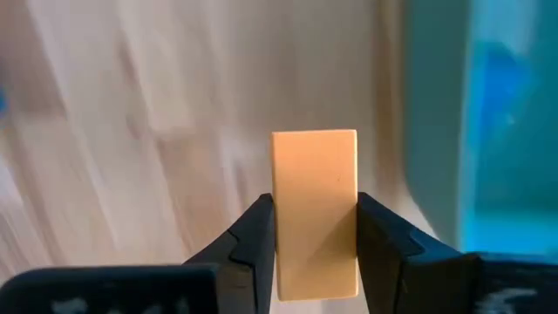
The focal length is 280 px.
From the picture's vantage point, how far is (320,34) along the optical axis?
16.2 centimetres

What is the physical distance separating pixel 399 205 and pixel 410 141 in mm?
48

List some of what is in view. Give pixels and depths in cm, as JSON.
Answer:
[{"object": "orange block", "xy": [315, 212], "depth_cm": 9.2}]

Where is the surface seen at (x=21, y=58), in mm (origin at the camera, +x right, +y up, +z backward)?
(-141, 54, -151)

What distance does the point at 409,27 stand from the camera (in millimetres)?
163

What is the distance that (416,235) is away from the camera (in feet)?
0.231

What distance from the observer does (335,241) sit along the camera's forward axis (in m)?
0.092

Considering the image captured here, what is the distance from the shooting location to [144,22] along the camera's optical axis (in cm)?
15.2

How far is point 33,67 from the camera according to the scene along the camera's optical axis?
15.3 centimetres

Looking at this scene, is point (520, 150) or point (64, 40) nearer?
point (64, 40)

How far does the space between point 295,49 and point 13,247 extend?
222mm

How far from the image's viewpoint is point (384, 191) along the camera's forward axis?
7.79 inches

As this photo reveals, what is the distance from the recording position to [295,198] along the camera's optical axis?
9.2 centimetres

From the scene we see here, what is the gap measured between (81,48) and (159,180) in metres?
0.085

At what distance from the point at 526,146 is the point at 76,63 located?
0.287 meters

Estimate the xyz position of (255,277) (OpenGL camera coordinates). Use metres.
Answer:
(-0.006, -0.027, -0.063)

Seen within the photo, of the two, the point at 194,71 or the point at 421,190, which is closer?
the point at 194,71

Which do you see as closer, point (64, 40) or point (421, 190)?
point (64, 40)
